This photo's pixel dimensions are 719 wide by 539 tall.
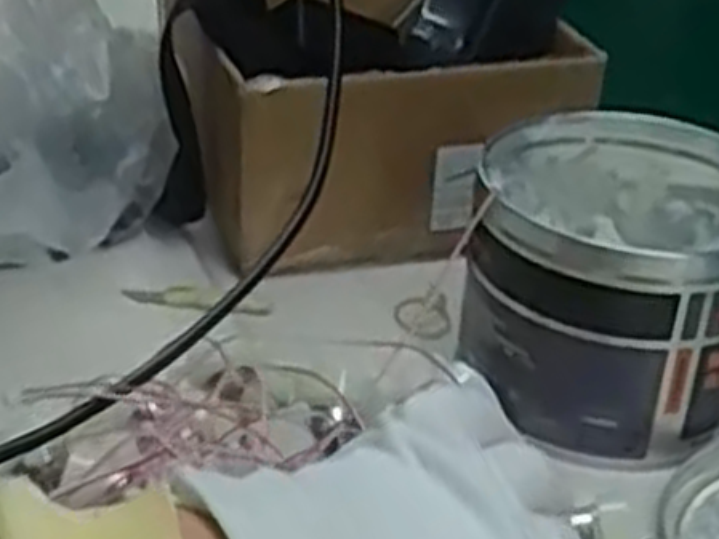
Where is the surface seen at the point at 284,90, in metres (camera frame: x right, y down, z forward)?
(-0.034, -0.081, 0.572)

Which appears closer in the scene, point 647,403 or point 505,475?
point 505,475

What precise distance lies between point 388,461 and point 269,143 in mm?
274

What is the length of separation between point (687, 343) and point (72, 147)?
0.879 ft

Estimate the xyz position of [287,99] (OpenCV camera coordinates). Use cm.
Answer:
(-3.3, -7.7, 57.5)

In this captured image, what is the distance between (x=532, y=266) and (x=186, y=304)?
0.599 feet

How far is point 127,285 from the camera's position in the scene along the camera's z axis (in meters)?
0.606

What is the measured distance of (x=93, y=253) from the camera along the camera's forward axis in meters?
0.623

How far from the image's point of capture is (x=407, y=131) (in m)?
0.605

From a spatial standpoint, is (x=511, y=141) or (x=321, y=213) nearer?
(x=511, y=141)

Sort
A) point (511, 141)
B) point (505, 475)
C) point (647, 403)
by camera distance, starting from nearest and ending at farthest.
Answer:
point (505, 475) < point (647, 403) < point (511, 141)

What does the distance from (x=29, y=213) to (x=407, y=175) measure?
18.2cm

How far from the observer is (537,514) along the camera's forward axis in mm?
368

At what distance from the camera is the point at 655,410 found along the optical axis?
1.647 feet

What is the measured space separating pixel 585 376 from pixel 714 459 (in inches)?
2.55

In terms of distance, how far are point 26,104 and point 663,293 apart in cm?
27.1

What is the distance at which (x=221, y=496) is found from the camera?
0.979 feet

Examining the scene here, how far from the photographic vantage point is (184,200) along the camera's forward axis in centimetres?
66.7

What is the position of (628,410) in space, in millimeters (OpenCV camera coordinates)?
(106, 56, 504)

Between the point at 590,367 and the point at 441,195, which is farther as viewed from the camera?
the point at 441,195

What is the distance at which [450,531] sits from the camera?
32.3 centimetres

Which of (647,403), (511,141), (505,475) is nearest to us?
(505,475)

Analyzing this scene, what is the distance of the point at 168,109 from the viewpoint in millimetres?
650
